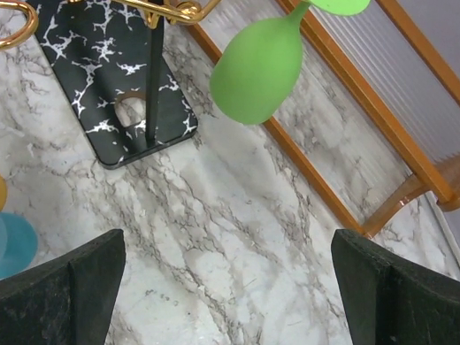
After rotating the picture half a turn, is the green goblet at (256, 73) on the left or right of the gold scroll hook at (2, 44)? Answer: left
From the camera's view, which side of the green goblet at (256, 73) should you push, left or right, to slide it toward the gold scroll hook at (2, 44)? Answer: right
